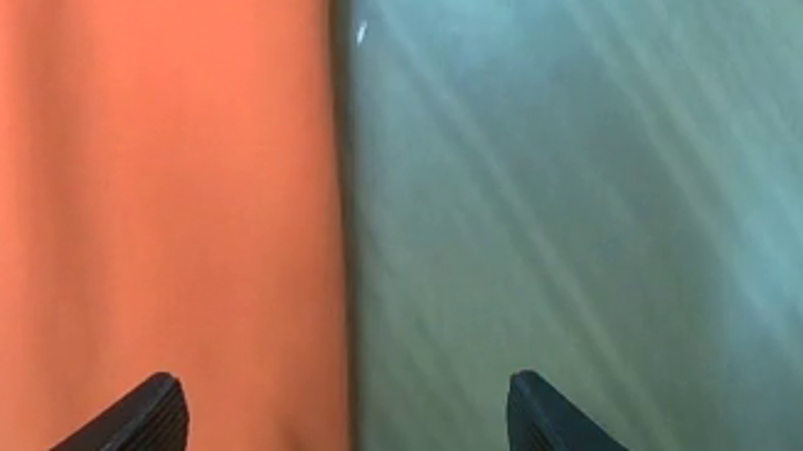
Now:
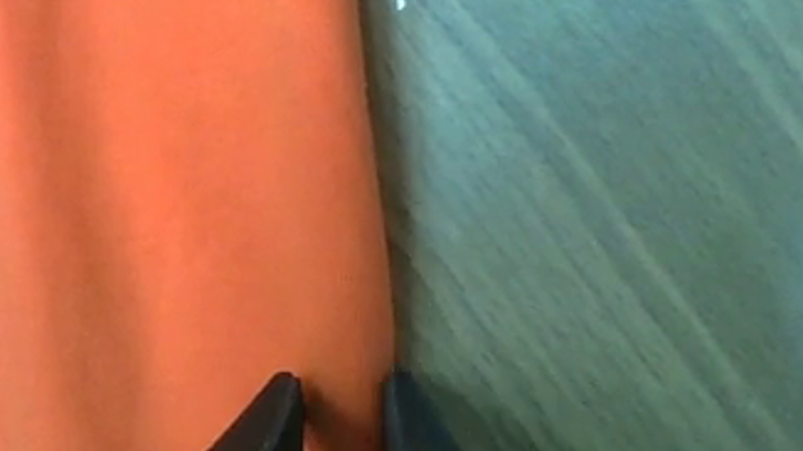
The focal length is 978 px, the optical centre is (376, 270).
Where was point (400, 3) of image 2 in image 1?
[361, 32]
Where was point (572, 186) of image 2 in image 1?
[493, 191]
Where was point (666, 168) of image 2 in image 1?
[568, 181]
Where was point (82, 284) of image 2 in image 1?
[55, 253]
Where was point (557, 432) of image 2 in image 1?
[468, 396]
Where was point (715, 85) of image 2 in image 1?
[610, 117]
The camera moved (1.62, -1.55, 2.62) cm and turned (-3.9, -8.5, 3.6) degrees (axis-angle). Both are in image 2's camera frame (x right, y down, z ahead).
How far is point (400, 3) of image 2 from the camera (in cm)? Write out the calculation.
Match in image 1: (361, 32)
Lens distortion: small
Corrected for the turn = (361, 32) rotated by (3.9, 8.5, -3.6) degrees = (490, -45)
Shift in x = 490 - 400 = 90 px
Pixels from centre = 490 - 376 = 114 px
Depth = (focal length * move right - pixels from centre * move ahead) / shift = (978 * 1.62 - 114 * 2.62) / 90 = (1584.36 - 298.68) / 90 = 1285.68 / 90 = 14.3 cm
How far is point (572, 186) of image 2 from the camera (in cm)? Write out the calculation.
Match in image 1: (493, 191)
Lens distortion: small
Corrected for the turn = (493, 191) rotated by (3.9, 8.5, -3.6) degrees = (638, 108)
Shift in y = 108 - 186 = -78 px
Pixels from centre = 108 - 270 = -162 px
Depth = (focal length * move down - pixels from centre * move ahead) / shift = (978 * (-1.55) - (-162) * 2.62) / (-78) = (-1515.9 - (-424.44)) / (-78) = -1091.46 / (-78) = 14.0 cm
